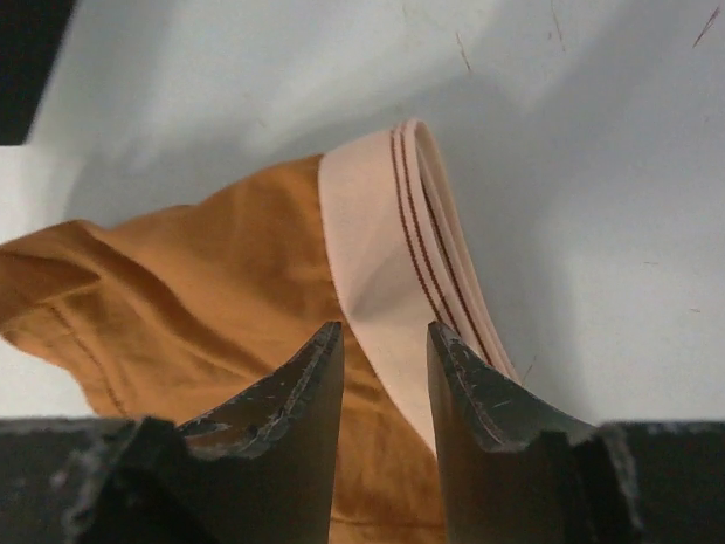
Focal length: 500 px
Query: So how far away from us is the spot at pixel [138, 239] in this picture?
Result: About 19.8 centimeters from the camera.
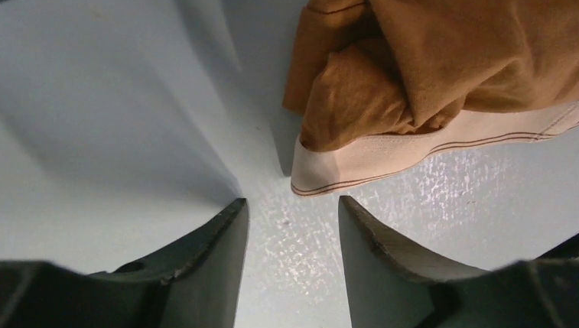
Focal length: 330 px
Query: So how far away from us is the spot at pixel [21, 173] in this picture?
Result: About 11.6 centimeters from the camera.
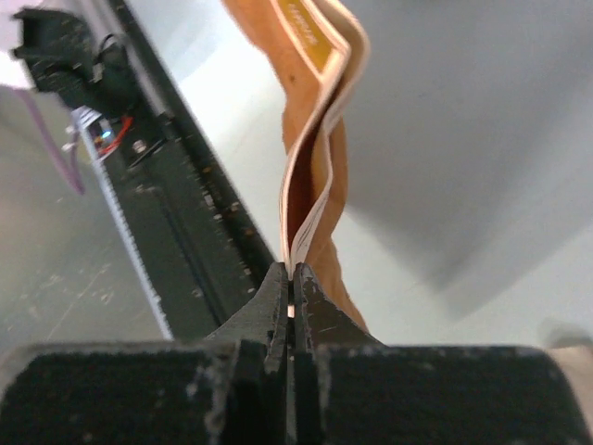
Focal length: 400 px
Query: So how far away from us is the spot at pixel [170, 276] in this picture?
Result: About 47.0 centimeters from the camera.
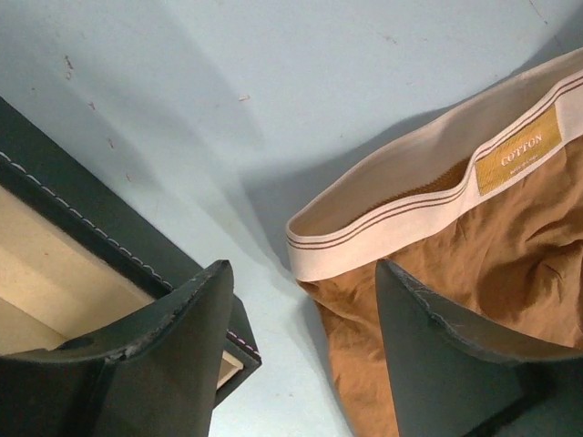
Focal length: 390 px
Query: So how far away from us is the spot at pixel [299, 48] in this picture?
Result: About 16.6 centimeters from the camera.
